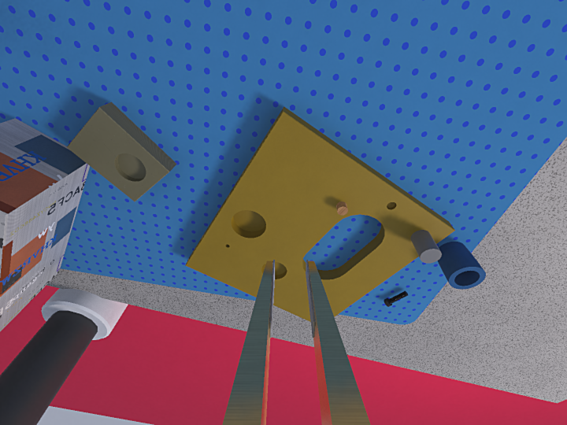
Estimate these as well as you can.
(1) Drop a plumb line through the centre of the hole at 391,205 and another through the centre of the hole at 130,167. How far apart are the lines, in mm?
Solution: 223 millimetres
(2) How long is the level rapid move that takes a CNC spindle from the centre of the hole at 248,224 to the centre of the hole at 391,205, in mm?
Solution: 129 millimetres
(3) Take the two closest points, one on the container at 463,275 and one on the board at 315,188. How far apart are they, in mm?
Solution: 18 millimetres
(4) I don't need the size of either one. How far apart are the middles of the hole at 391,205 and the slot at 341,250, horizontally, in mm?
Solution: 66 millimetres
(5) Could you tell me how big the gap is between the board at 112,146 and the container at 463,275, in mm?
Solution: 265 millimetres
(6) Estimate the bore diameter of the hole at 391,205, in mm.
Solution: 8 millimetres
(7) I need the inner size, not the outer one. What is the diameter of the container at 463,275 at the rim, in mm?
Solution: 21 millimetres
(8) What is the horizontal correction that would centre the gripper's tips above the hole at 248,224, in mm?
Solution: 76 millimetres
